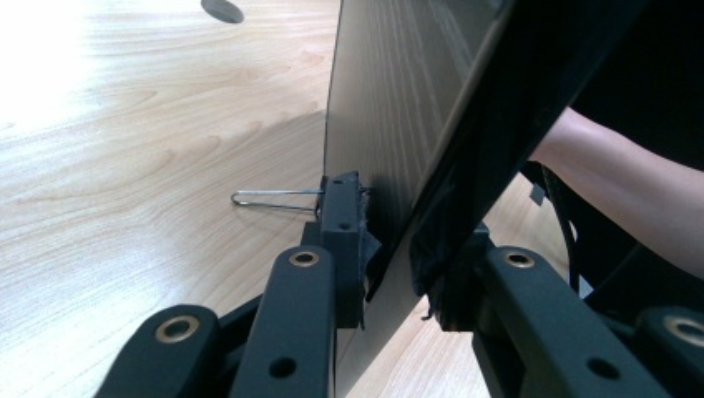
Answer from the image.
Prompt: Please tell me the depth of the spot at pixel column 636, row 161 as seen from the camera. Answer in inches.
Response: ~13.1 inches

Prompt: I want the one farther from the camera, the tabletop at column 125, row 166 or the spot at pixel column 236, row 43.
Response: The spot at pixel column 236, row 43

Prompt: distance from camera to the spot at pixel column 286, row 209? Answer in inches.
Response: ~11.8 inches

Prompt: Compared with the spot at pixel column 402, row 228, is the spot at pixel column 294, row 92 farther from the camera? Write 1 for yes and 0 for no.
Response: 1

